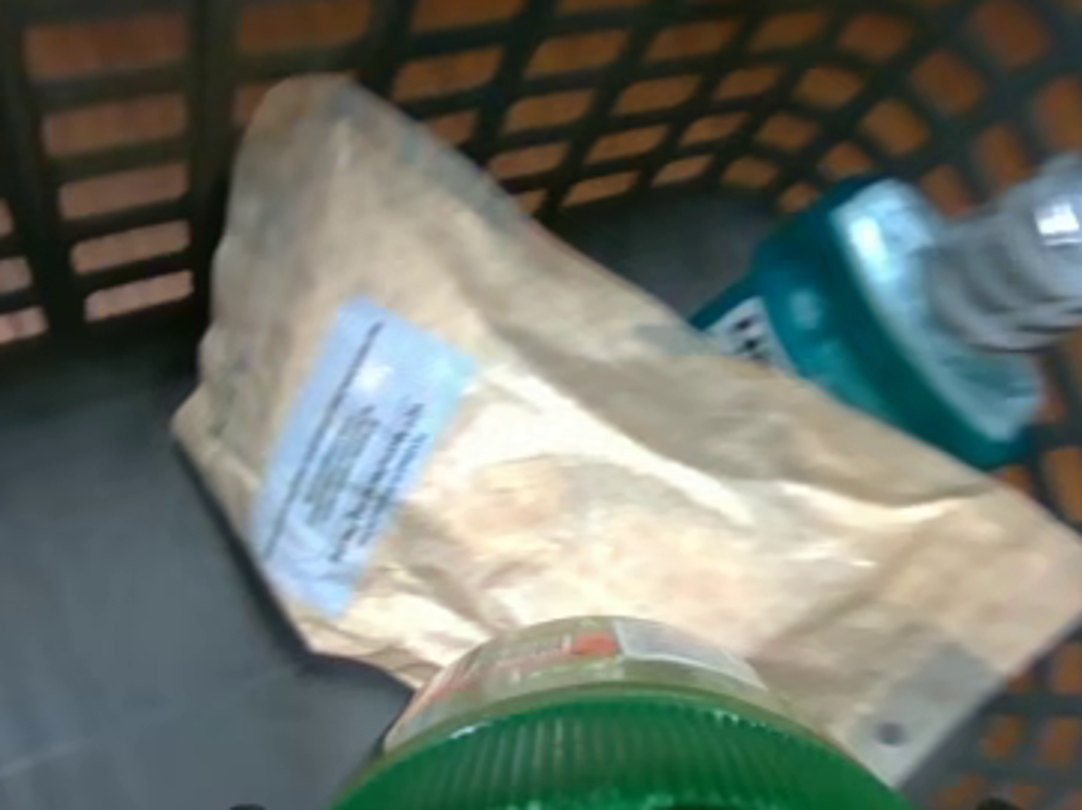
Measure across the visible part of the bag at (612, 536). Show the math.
Actual size ≈ 22.4 cm
Edge pixels: (211, 291), (943, 739)
Size in the image = √((943 − 211)² + (739 − 291)²) = 858 px
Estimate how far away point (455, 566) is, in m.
0.23
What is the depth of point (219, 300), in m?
0.23
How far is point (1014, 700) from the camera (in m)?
0.34
